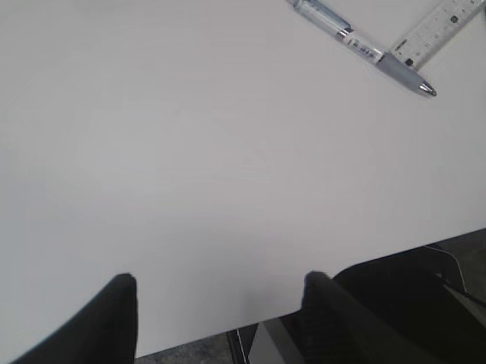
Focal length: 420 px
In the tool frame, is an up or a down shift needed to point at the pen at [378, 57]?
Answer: Shift up.
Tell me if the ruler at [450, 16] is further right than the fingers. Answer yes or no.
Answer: Yes.
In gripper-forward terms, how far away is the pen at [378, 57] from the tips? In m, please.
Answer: 0.26 meters forward.
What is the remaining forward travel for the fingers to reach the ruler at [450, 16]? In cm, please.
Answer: Approx. 28 centimeters.
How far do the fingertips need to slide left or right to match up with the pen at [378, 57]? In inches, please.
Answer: For the pen at [378, 57]: 5 inches right.
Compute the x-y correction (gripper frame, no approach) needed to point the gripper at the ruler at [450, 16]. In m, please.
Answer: You'd move 0.19 meters right and 0.08 meters up.
